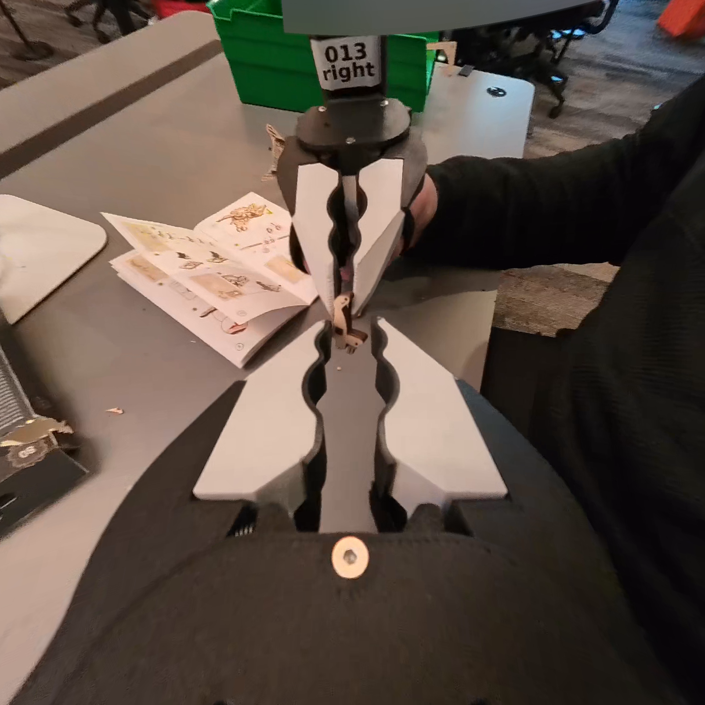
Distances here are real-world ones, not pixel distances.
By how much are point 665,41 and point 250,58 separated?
4767mm

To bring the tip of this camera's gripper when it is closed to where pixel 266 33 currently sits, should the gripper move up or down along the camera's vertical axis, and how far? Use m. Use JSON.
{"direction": "up", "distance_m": 0.392}

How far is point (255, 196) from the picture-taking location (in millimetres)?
352

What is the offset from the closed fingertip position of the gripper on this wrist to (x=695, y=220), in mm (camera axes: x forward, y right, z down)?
(10, 187, -57)

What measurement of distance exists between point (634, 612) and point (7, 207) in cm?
59.1

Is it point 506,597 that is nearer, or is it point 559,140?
point 506,597

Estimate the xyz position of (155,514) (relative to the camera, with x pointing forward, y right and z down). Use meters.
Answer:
(0.059, -0.039, 0.032)

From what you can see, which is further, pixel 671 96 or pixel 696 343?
pixel 671 96

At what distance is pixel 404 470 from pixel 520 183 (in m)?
0.304

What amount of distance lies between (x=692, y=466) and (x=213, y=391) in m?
0.275

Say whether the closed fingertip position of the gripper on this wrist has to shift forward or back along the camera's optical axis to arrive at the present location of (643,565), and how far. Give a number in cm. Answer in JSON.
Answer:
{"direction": "back", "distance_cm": 2.9}

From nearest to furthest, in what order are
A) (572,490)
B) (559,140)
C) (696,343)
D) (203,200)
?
(696,343)
(572,490)
(203,200)
(559,140)

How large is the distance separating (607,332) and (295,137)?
23.0 centimetres

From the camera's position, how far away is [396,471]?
2.70 inches

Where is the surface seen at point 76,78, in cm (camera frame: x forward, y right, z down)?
(47.2, -44.0, -43.8)

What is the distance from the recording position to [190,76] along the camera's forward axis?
0.493 metres

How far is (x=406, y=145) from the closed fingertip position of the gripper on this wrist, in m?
0.118

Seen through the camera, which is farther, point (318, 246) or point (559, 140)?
point (559, 140)

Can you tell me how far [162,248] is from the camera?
0.840 feet

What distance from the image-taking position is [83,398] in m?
0.228

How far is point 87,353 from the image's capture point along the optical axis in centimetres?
24.5

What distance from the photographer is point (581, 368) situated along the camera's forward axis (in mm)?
175

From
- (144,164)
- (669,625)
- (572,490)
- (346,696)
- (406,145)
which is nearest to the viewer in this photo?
(346,696)

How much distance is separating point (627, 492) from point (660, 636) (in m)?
0.052

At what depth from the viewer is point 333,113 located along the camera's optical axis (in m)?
0.193

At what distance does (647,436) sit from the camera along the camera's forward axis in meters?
0.133

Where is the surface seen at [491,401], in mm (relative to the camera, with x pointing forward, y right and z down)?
(246, 116, 41)
